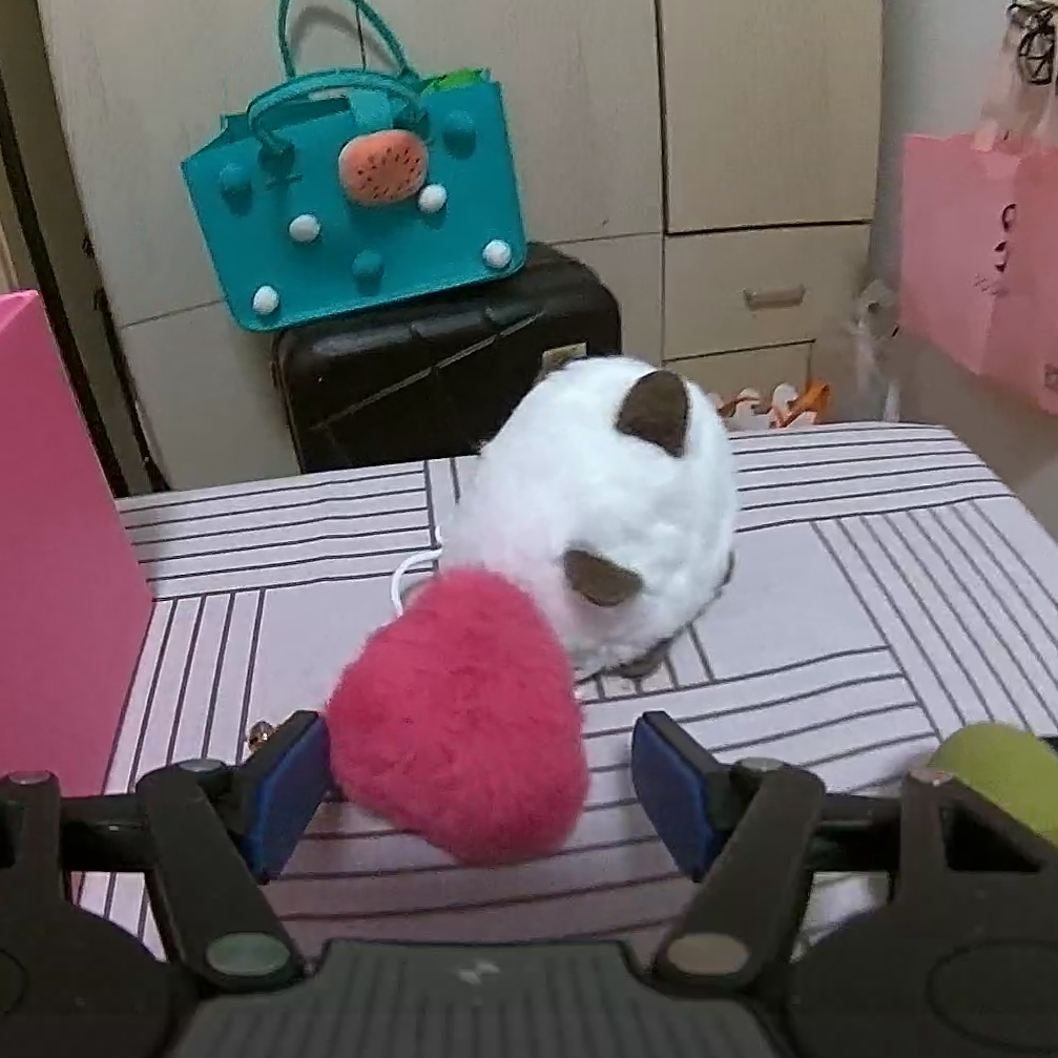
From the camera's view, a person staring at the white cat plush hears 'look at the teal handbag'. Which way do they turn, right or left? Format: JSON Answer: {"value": "left"}
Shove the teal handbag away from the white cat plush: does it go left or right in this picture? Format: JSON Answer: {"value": "left"}
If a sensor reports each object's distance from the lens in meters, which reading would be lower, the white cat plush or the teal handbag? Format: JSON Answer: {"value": "the white cat plush"}
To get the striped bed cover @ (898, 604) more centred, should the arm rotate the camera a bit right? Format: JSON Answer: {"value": "yes"}
